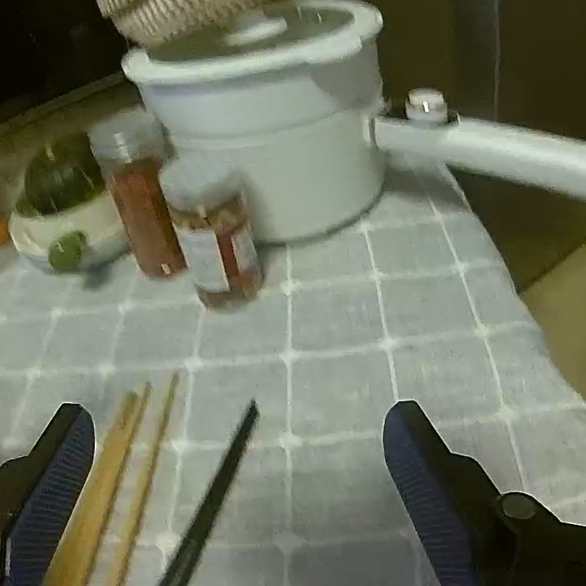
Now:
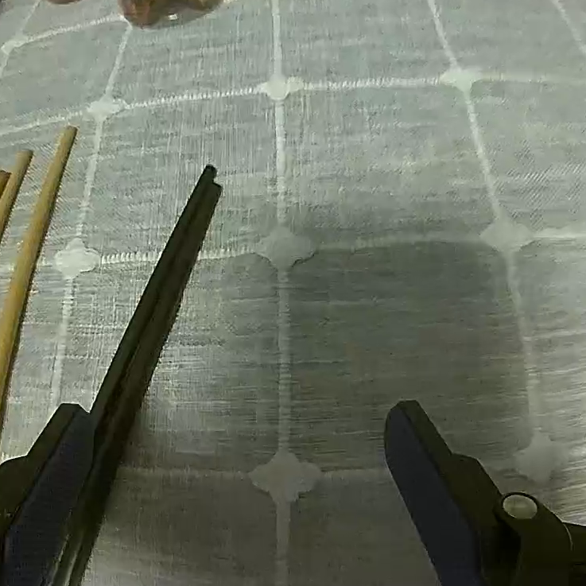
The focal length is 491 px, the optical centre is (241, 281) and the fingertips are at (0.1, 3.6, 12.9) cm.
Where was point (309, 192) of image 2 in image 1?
[304, 413]
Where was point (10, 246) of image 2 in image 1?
[142, 436]
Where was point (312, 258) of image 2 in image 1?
[303, 448]
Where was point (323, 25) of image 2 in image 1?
[316, 314]
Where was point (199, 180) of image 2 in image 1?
[247, 407]
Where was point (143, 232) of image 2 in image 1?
[219, 432]
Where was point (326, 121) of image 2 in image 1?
[314, 375]
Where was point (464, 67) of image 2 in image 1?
[392, 336]
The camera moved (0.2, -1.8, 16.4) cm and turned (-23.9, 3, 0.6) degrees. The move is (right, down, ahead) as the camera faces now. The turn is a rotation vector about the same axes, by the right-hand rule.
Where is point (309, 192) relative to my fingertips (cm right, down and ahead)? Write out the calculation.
Same point in image 1: (304, 413)
Lens distortion: small
Corrected for the turn = (304, 413) rotated by (23.9, -3, -0.6) degrees = (277, 204)
Disparity in x = 277 - 309 = -32 px
Pixels from centre = 277 - 241 = 36 px
Depth = (focal length * move right - pixels from centre * move ahead) / disparity = (491 * 0.2 - 36 * 16.4) / (-32) = (98.2 - 590.4) / (-32) = -492.2 / (-32) = 15.4 cm
Right of the camera = (x - centre x) * depth / focal length = (309 - 241) * 15.4 / 491 = 2.1 cm
Down from the camera = (y - centre y) * depth / focal length = (192 - 281) * 15.4 / 491 = -2.8 cm
Offset = (right, down, depth) - fingertips = (2.1, -2.8, 15.4) - (0.1, 3.6, 12.9) = (2.0, -6.4, 2.5) cm
If I closed now, would that point be between the fingertips? no
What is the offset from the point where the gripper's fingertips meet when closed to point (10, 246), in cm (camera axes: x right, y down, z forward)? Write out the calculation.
Same point in image 1: (142, 436)
Lens distortion: too large to triangulate
Depth by eye: about 17.0 cm
Right of the camera: about -8.7 cm
Down from the camera: about -1.3 cm
Offset = (right, down, depth) - fingertips = (-8.7, -1.3, 17.0) - (0.1, 3.6, 12.9) = (-8.8, -4.9, 4.1) cm
If I closed now, would that point be between the fingertips? no
